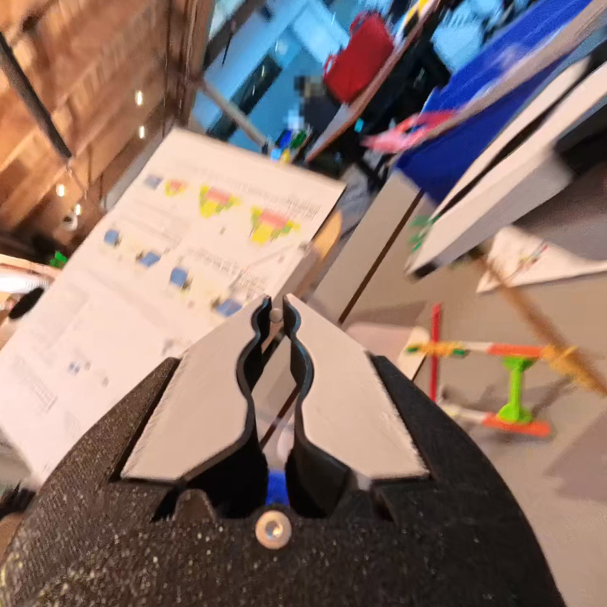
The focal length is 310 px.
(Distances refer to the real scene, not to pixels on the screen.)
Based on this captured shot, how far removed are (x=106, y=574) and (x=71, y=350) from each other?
389 mm

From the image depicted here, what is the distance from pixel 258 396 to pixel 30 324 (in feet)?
1.225

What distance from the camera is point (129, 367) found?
31.8 cm

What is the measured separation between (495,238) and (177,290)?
36.6cm

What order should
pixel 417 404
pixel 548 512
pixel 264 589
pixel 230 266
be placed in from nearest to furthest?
1. pixel 264 589
2. pixel 417 404
3. pixel 548 512
4. pixel 230 266

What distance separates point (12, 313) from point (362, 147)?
3369mm

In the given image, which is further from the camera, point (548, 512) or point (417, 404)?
point (548, 512)

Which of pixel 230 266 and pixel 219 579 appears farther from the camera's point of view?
pixel 230 266

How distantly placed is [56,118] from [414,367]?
5.850m

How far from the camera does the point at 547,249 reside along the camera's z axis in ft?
1.049

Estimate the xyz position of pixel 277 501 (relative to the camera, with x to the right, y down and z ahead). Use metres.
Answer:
(-0.026, 0.185, 0.272)

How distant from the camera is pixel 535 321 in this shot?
170mm

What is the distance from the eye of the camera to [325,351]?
9.7 centimetres

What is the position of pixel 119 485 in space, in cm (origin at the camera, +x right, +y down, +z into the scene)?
(-3.6, 3.6, 5.6)

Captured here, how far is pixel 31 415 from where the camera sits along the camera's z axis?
319mm

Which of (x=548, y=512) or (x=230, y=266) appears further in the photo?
(x=230, y=266)

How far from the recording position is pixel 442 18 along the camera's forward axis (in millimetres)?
2386

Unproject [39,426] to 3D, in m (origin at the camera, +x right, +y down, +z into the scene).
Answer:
(-0.292, 0.137, 0.312)

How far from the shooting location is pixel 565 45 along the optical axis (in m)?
0.315

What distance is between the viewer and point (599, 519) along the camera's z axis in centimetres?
18.1

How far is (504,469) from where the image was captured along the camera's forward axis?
22.9 cm

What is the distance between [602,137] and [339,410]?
116mm

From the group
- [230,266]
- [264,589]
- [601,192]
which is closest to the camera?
[264,589]
